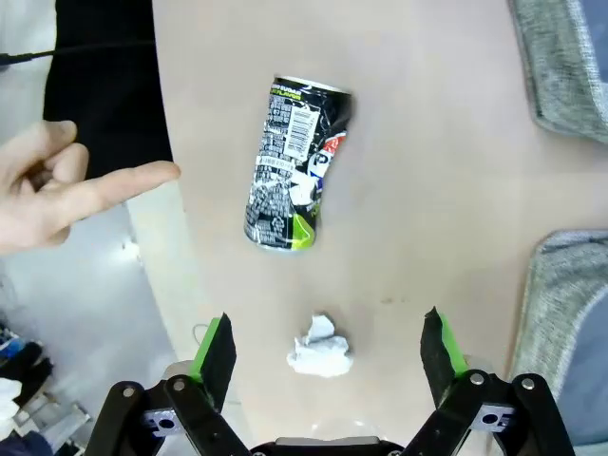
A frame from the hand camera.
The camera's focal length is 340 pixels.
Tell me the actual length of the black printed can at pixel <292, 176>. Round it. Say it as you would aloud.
four inches

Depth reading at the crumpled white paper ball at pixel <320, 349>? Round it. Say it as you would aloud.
ten inches

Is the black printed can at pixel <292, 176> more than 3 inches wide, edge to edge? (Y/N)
N

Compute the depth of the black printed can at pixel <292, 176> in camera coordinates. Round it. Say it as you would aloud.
eight inches

